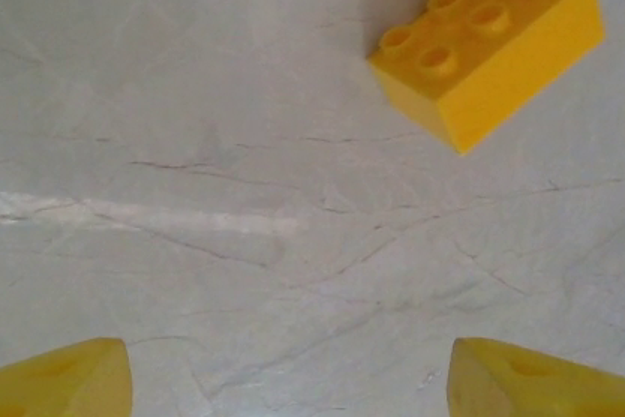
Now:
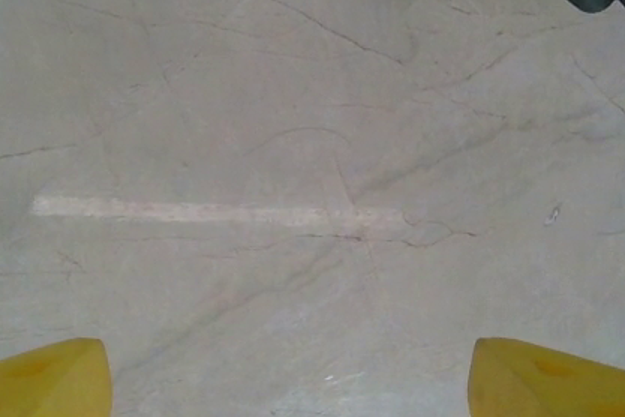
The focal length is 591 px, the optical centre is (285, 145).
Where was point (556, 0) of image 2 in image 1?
[440, 191]
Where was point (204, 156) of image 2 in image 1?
hidden
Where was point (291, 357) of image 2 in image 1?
out of view
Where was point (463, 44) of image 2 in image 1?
[337, 241]
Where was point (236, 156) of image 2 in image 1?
hidden
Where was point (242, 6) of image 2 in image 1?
[71, 229]
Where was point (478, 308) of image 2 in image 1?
out of view
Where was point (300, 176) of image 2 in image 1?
[146, 383]
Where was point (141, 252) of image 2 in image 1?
out of view
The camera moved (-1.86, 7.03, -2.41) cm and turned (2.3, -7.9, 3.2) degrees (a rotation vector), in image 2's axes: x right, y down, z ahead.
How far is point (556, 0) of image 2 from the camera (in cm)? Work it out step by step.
Match in image 1: (440, 191)
Lens distortion: small
Corrected for the turn = (440, 191) rotated by (-2.3, 7.9, -3.2) degrees = (535, 206)
Disparity in y = 206 - 0 = 206 px
Pixels from centre = 206 - 145 = 61 px
Depth = (focal length · move down - pixels from centre · move ahead) / disparity = (591 · 7.03 - 61 · (-2.41)) / 206 = (4154.73 - (-147.01)) / 206 = 4301.74 / 206 = 20.9 cm
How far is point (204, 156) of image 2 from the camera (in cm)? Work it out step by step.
Match in image 1: hidden, so can't triangulate
Depth ≈ 18.9 cm
